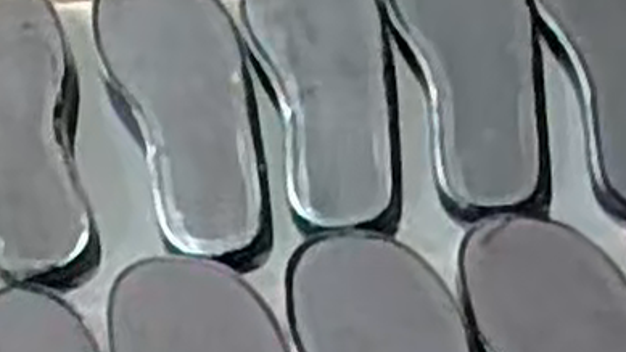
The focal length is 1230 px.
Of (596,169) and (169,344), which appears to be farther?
(596,169)

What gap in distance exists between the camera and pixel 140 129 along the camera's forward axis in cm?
81.0

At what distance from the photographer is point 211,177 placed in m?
0.780

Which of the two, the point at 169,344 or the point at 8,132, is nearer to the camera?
the point at 169,344

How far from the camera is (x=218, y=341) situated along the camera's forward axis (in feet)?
2.321

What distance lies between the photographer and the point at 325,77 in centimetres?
83.6

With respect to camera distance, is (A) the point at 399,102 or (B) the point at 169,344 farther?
(A) the point at 399,102

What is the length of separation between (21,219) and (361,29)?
0.265m

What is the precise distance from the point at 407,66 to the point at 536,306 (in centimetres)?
20.4

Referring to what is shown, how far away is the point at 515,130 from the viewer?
0.810m

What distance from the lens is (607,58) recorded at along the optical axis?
0.839 m

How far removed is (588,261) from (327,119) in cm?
19.2

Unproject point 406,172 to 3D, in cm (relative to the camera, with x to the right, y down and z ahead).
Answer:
(6.2, -0.2, 82.0)

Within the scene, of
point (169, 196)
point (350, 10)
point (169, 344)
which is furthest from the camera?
point (350, 10)

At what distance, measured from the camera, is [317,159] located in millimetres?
808

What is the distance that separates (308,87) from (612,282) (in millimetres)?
237

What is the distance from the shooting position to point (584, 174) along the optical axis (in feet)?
2.671

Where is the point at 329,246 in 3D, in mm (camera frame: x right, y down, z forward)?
(10, 43, 747)

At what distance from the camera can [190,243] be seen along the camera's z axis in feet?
2.520

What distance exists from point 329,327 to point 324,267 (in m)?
0.044

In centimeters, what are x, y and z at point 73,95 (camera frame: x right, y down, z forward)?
(-16.5, -5.5, 83.7)

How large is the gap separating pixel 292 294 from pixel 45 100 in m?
0.230

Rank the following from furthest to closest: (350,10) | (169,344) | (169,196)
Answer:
1. (350,10)
2. (169,196)
3. (169,344)
